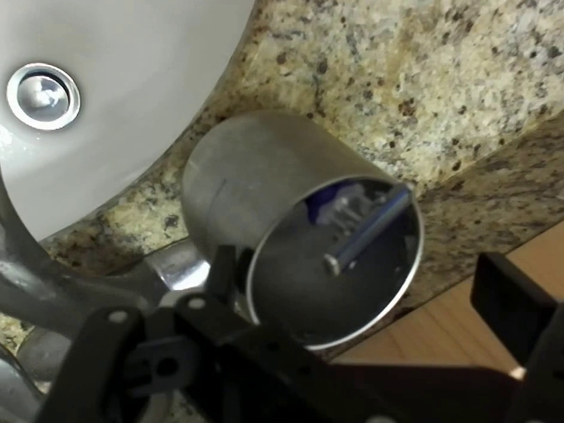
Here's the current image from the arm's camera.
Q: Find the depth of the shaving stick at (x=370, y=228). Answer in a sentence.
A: Measured from the camera, the shaving stick at (x=370, y=228) is 0.177 metres away.
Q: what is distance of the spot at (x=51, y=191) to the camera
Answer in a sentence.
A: The distance between the camera and the spot at (x=51, y=191) comes out to 0.368 metres.
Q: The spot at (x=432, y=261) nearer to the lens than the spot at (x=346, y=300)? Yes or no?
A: no
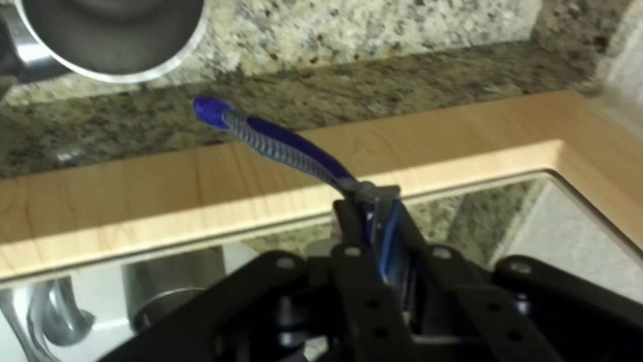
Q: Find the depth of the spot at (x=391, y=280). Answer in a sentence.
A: Measured from the camera, the spot at (x=391, y=280) is 0.149 metres away.
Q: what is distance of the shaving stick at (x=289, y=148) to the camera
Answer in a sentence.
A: The distance between the camera and the shaving stick at (x=289, y=148) comes out to 0.174 metres.
